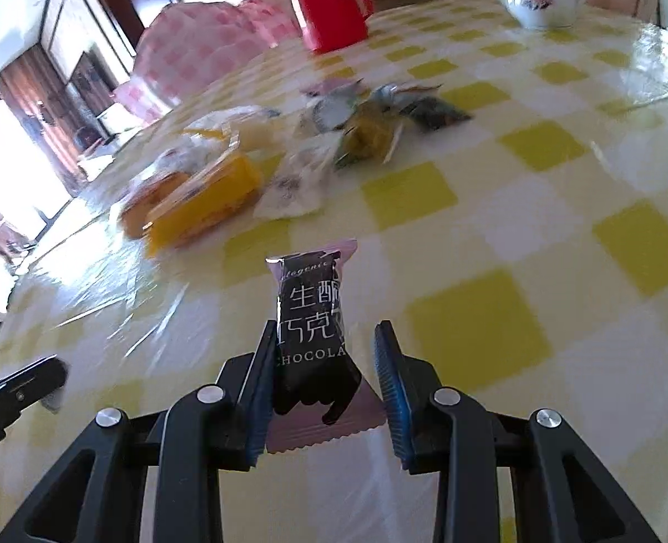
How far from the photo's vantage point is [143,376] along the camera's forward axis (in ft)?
0.65

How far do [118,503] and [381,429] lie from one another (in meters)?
0.11

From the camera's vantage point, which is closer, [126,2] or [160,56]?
[160,56]

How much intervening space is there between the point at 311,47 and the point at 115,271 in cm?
58.8

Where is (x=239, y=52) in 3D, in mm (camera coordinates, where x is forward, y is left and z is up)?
(1088, 366, 841)

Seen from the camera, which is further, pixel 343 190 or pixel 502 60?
pixel 502 60

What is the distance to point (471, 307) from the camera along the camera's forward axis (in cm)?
15.4

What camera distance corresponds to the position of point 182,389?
0.594 feet

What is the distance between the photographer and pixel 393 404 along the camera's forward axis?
84 mm

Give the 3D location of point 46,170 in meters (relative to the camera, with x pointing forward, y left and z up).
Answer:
(3.481, 4.182, 1.368)

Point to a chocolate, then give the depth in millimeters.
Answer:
(312, 322), 108 millimeters

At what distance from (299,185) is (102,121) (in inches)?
182.16

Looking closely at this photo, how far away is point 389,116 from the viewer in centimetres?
26.2

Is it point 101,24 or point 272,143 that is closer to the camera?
point 272,143

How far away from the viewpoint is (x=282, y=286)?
12.2 centimetres

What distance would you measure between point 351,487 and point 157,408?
12.7 cm

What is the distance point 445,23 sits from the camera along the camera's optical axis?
1.653ft

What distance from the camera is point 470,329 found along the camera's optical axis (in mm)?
147
